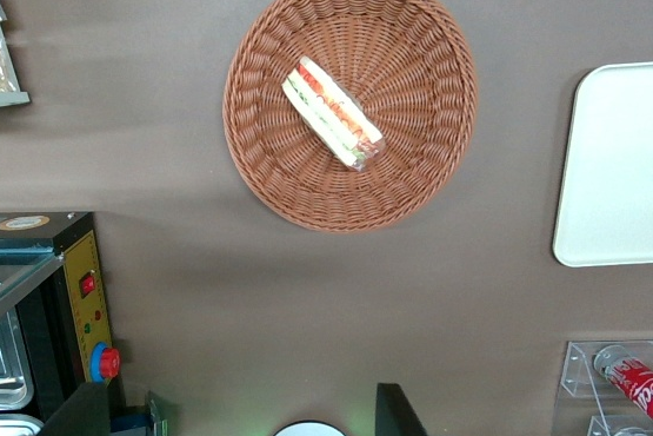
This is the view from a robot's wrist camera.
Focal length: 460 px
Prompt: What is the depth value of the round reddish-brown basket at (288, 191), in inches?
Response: Around 23.2 in.

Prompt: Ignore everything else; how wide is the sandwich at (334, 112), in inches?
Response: Close to 2.0 in.

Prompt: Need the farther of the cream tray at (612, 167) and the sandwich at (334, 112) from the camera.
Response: The cream tray, it's more distant.

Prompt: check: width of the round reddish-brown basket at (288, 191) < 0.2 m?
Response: Nope.

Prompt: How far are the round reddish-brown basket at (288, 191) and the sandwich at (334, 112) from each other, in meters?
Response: ~0.131 m

